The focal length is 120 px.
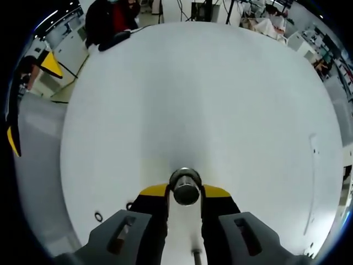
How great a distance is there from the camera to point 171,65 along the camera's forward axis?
19.1 cm

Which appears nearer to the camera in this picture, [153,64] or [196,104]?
[196,104]

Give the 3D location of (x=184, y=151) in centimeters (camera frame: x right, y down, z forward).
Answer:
(0.5, 2.1, 15.0)

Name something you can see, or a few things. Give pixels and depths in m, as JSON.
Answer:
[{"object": "large bolt", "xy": [185, 187], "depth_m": 0.078}]

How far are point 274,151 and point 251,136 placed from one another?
0.176ft

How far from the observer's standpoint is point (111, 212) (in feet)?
0.413

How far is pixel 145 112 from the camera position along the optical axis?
166 millimetres

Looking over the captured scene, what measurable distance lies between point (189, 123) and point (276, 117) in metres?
0.164

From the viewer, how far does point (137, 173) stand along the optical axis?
0.470 feet

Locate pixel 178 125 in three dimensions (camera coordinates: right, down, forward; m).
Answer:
(-0.003, -0.013, 0.159)

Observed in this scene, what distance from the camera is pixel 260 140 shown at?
0.150m

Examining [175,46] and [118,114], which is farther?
[175,46]

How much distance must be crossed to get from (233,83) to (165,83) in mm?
118

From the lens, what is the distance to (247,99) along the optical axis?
0.169m

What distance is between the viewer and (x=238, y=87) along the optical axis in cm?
17.5

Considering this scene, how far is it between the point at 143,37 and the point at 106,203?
1.275ft

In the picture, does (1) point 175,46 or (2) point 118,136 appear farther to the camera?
(1) point 175,46

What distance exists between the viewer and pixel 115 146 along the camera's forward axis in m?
0.153
